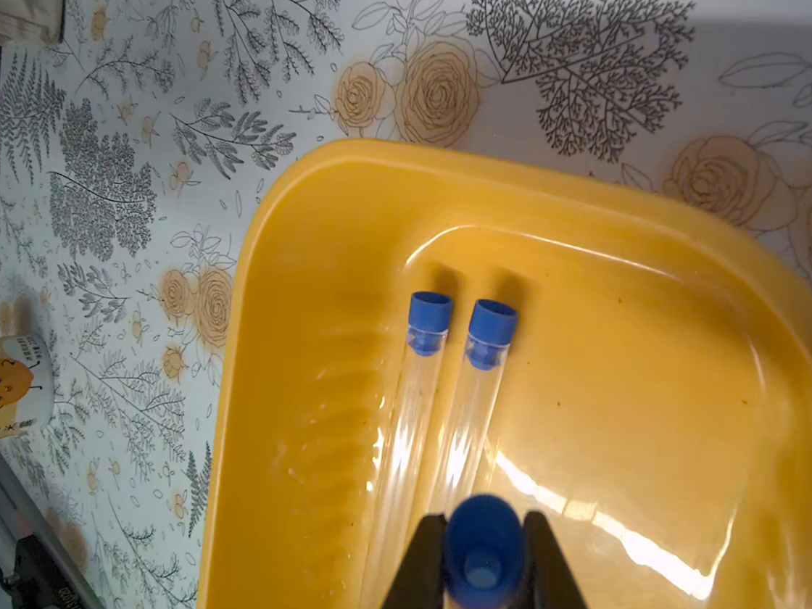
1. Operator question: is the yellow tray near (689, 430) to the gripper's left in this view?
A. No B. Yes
A.
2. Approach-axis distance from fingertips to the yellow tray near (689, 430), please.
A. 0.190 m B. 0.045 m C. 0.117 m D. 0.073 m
B.
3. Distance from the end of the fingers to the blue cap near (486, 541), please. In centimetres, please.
1.0 cm
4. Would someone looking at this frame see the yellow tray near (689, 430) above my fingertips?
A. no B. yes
B.
